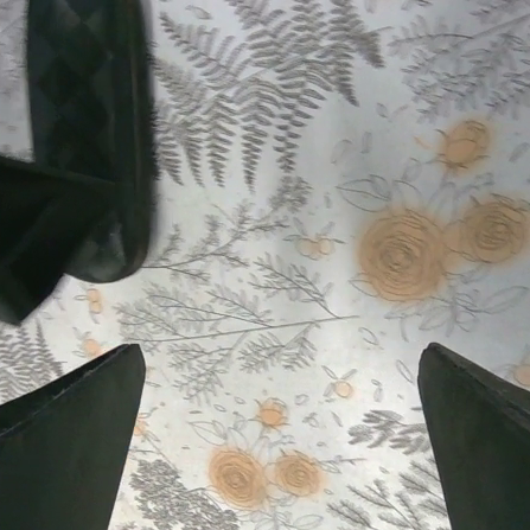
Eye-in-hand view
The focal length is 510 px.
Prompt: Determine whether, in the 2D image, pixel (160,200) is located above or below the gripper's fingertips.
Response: above

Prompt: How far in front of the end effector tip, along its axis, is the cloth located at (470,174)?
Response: 3.9 inches

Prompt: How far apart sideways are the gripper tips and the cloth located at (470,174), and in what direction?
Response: 3.2 inches right

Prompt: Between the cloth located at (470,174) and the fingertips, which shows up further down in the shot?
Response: the fingertips

